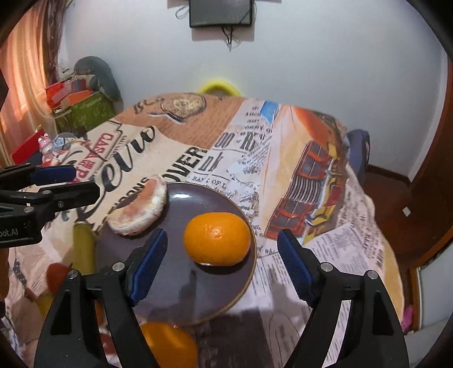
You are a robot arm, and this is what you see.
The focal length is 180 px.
> Would the small orange at 216,238 go between two walls 6in apart? Write 1 for yes and 0 for no.
1
> What distance separates the dark plate at 187,293 from the camera? Measure in inches. Roughly is fine.
6in
> the depth at the peeled segment at 132,219? Measure in inches. Roughly is fine.
8in
> please estimate depth for the newspaper-print cloth at 277,158
Measure in inches. Roughly is fine.
12in
